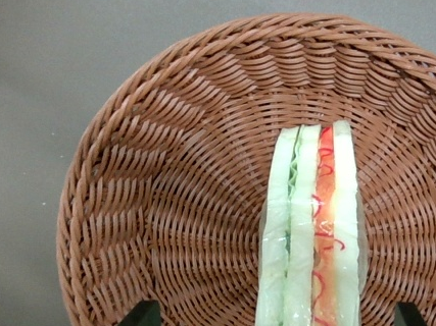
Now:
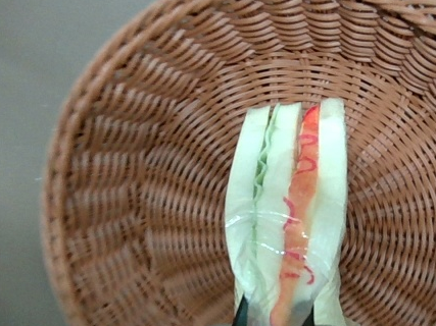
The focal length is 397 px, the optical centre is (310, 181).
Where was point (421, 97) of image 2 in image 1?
[404, 128]
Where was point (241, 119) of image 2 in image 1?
[244, 147]
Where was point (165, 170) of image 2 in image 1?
[172, 194]
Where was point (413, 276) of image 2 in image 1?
[400, 287]
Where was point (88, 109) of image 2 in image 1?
[106, 139]
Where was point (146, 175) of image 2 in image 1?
[153, 199]
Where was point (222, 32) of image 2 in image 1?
[230, 71]
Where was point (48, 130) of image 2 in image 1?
[56, 157]
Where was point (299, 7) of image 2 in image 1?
[300, 51]
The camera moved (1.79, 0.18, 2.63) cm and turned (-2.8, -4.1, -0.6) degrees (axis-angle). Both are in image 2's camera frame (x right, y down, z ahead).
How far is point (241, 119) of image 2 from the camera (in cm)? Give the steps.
In image 1: (244, 147)
Lens distortion: small
With the camera's turn undone = (244, 147) rotated by (2.8, 4.1, 0.6) degrees = (273, 127)
Shift in x = 273 - 241 = 32 px
Pixels from centre = 273 - 310 = -37 px
Depth = (focal length × move right - pixels from centre × move ahead) / shift = (397 × 1.79 - (-37) × 2.63) / 32 = (710.63 - (-97.31)) / 32 = 807.94 / 32 = 25.2 cm
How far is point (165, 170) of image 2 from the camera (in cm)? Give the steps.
In image 1: (172, 194)
Lens distortion: small
With the camera's turn undone = (172, 194) rotated by (2.8, 4.1, 0.6) degrees = (203, 173)
Shift in x = 203 - 165 = 38 px
Pixels from centre = 203 - 310 = -107 px
Depth = (focal length × move right - pixels from centre × move ahead) / shift = (397 × 1.79 - (-107) × 2.63) / 38 = (710.63 - (-281.41)) / 38 = 992.04 / 38 = 26.1 cm
